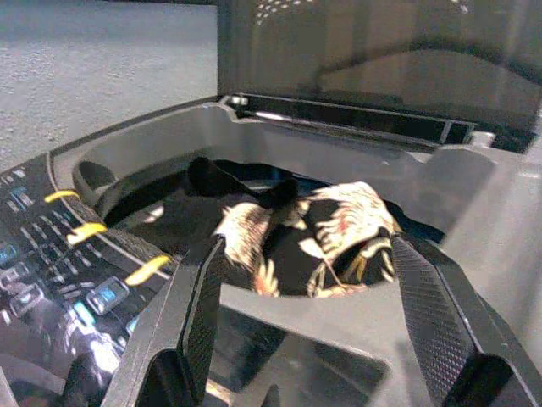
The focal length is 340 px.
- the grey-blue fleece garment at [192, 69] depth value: Can't see any grey-blue fleece garment
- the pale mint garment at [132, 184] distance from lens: Not in this picture
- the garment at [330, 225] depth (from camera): 34.5 centimetres
